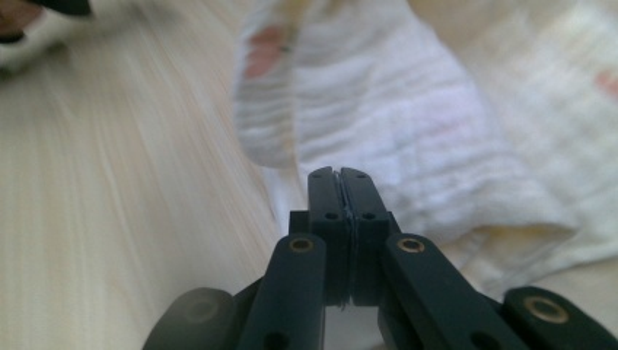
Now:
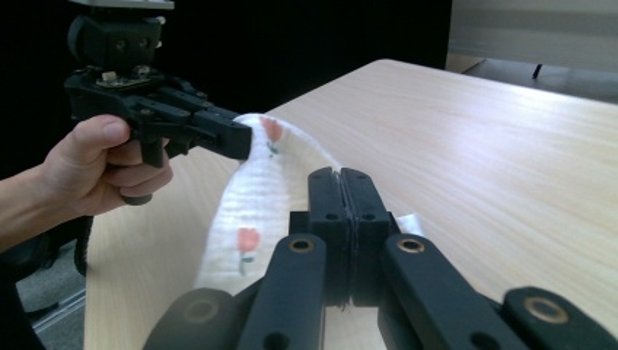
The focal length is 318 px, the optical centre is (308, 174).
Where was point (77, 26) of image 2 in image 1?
moved
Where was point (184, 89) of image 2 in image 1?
out of view
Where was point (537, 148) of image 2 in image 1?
out of view
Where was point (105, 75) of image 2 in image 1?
out of view
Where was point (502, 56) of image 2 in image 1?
out of view
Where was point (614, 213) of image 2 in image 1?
out of view
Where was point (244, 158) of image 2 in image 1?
moved
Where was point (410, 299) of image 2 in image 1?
on the gripper
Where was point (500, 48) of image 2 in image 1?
out of view
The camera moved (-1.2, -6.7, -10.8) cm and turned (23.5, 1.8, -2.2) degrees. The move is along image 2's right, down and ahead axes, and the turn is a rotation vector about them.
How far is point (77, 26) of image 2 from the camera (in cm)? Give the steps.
Match in image 1: it moved, so can't triangulate
Estimated depth ≈ 20.9 cm
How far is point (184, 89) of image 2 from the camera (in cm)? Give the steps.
Match in image 1: out of view, so can't triangulate
Estimated depth ≈ 24.4 cm
